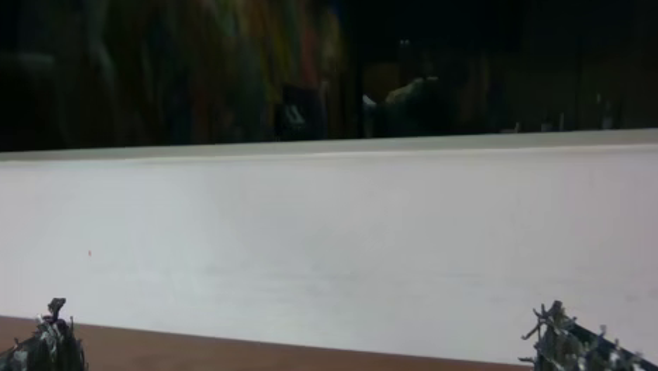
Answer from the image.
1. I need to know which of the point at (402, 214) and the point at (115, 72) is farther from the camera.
The point at (115, 72).
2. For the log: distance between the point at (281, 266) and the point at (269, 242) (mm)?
Approximately 50 mm.
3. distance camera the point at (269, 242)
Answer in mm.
Approximately 819 mm.
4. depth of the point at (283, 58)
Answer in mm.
Approximately 829 mm.
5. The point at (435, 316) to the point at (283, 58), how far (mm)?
Approximately 528 mm.
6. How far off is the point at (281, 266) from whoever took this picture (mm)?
Approximately 823 mm.
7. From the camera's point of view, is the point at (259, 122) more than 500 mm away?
Yes.
